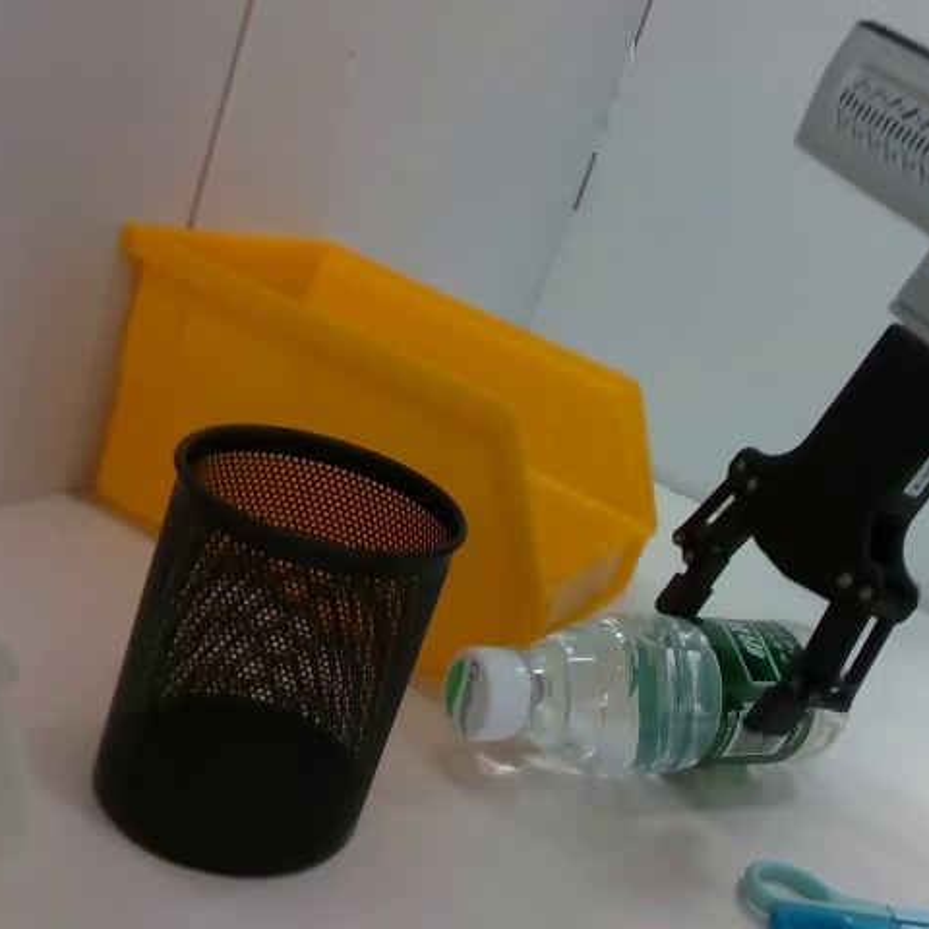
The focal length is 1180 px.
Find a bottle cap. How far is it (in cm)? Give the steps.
Pixel: (488, 678)
Endpoints: (487, 647), (487, 740)
Size in the image = 740 - 647 = 93 px
True size: about 3.0 cm
Depth = focal length * true size / size in the image = 1180 * 3.0 / 93 = 38.1 cm
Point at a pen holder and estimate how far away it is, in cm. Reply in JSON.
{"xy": [304, 550], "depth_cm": 29.8}
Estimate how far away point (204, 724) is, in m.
0.320
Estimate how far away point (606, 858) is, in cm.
40.1
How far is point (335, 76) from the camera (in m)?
0.553
